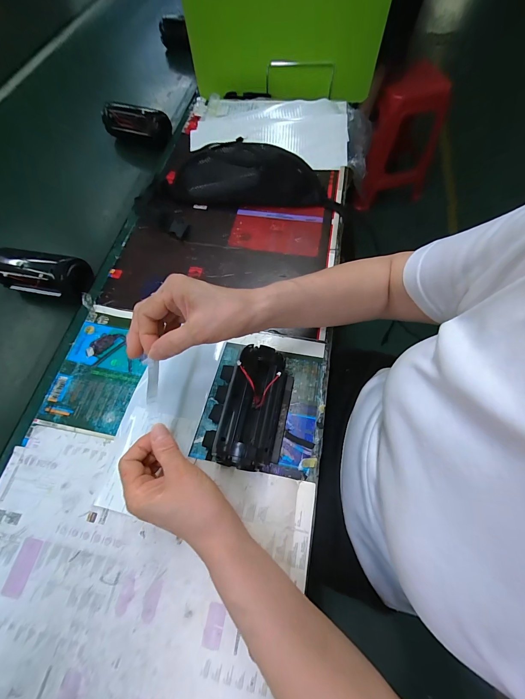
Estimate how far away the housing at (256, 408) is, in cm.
35.4
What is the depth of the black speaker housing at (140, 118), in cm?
64.9
